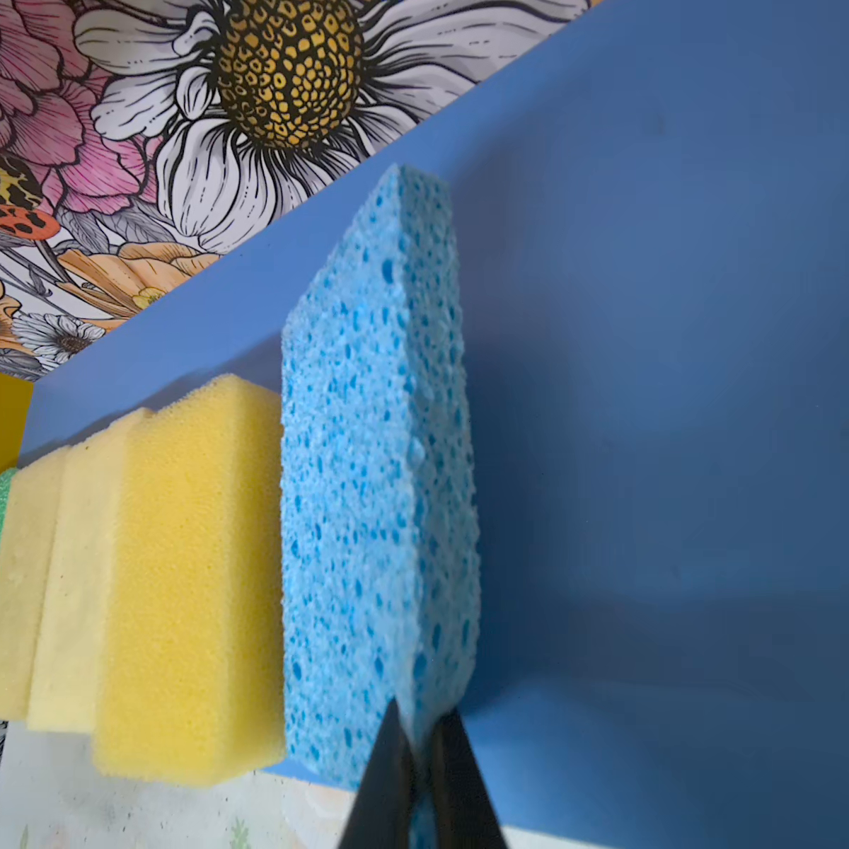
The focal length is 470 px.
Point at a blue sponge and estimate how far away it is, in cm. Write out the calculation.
Location: (378, 464)
Edges: (373, 193), (383, 711)
Size in pixels = √((383 - 373)² + (711 - 193)²) = 518 px
Actual size ≈ 9.5 cm
Depth = focal length · actual size / size in pixels = 470 · 9.5 / 518 = 8.6 cm
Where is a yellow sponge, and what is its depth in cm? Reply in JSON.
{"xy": [1, 682], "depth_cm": 21.9}
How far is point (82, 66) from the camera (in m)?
0.268
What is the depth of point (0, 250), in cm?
40.9
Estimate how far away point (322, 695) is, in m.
0.106
